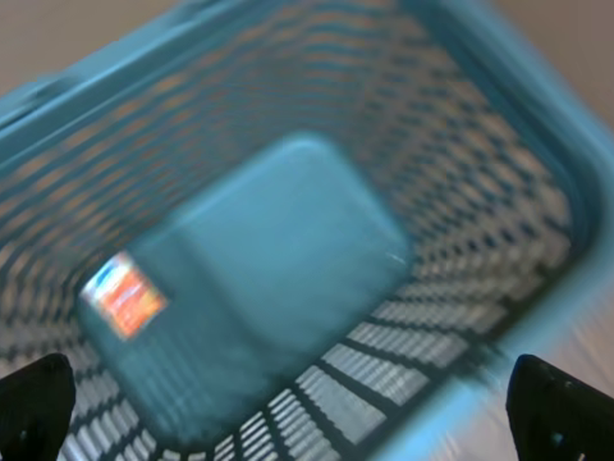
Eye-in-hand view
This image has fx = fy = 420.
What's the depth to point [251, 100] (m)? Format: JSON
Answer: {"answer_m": 0.395}
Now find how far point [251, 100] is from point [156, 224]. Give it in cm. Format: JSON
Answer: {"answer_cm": 18.4}
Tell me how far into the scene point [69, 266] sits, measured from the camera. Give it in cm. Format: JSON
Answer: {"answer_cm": 41.0}
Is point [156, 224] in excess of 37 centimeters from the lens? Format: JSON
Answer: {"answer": true}
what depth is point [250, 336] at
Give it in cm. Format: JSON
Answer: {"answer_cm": 46.2}
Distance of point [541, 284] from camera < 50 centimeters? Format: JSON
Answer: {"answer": true}
